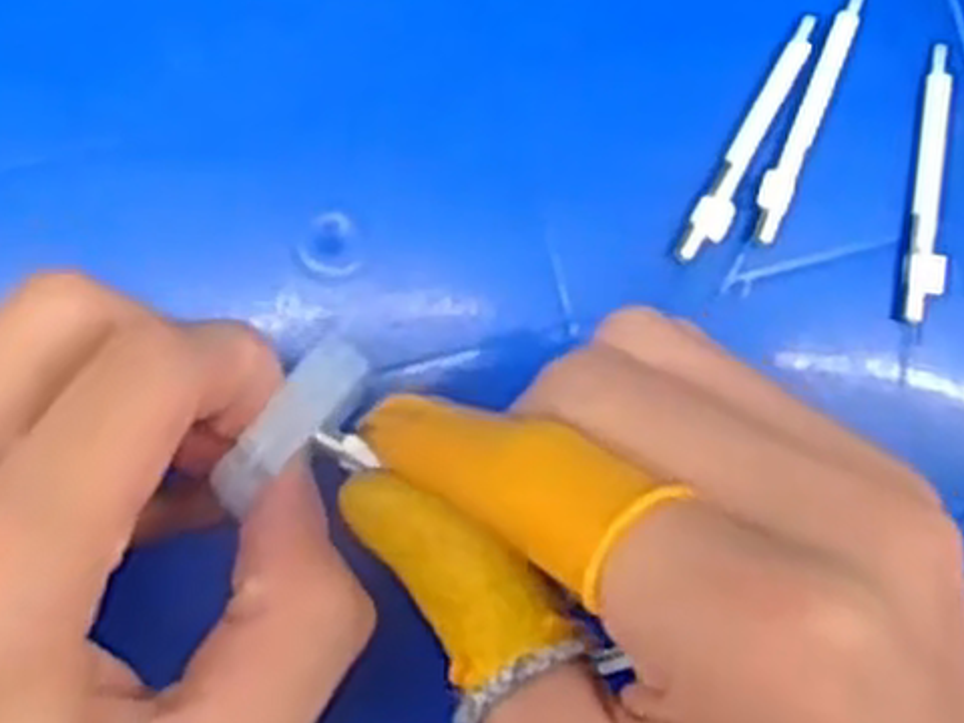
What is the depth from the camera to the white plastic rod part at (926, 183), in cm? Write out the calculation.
Edge pixels: (944, 42), (919, 322)
Physical size across the line of sight ≈ 6.0 cm
Apparent size = √((944 − 919)² + (322 − 42)²) = 281 px
Focal length ≈ 1500 px
Distance = focal length × physical size / apparent size = 1500 × 6.0 / 281 = 32.0 cm
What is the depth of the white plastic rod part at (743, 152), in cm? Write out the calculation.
Edge pixels: (812, 14), (689, 261)
Physical size across the line of sight ≈ 5.9 cm
Apparent size = √((812 − 689)² + (261 − 14)²) = 276 px
Distance = focal length × physical size / apparent size = 1500 × 5.9 / 276 = 32.1 cm
